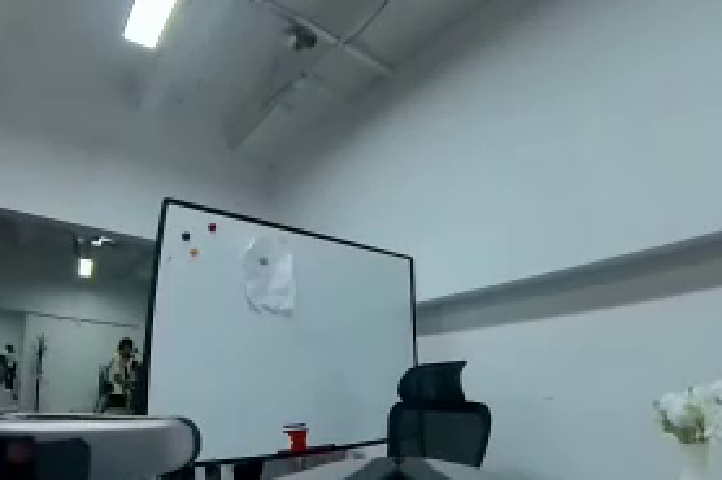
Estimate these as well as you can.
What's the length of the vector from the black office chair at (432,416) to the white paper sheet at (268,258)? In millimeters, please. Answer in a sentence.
The actual distance between the black office chair at (432,416) and the white paper sheet at (268,258) is close to 859 millimeters.
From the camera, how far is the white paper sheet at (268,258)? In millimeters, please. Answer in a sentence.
The distance from the camera to the white paper sheet at (268,258) comes out to 1461 millimeters.
